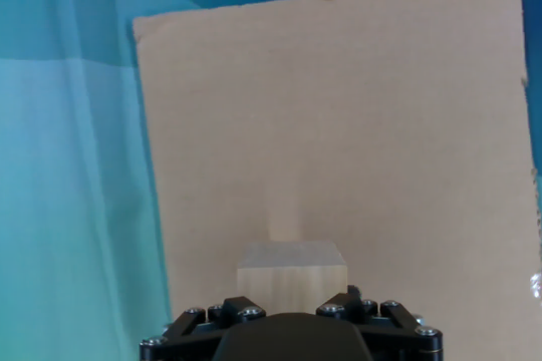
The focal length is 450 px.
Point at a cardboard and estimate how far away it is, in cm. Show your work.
Location: (362, 91)
Edge pixels: (160, 201), (530, 170)
Apparent size = √((530 - 160)² + (201 - 170)²) = 371 px
Physical size ≈ 27.9 cm
Distance = focal length × physical size / apparent size = 450 × 27.9 / 371 = 33.8 cm
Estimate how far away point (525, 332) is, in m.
0.352
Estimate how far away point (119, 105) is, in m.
0.330
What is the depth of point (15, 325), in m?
0.338
